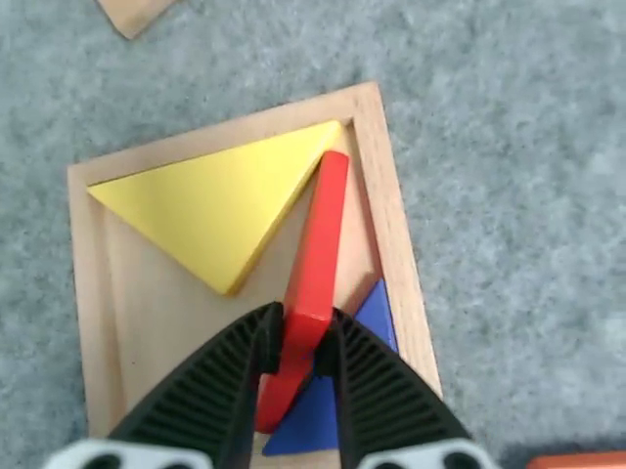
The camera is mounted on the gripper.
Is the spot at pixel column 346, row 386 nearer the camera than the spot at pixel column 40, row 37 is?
yes
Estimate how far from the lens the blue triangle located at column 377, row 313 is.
13.8 centimeters
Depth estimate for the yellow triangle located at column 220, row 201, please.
15.3 centimeters
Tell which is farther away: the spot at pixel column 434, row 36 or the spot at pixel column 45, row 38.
the spot at pixel column 45, row 38
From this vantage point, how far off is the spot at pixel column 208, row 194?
15.4 centimeters
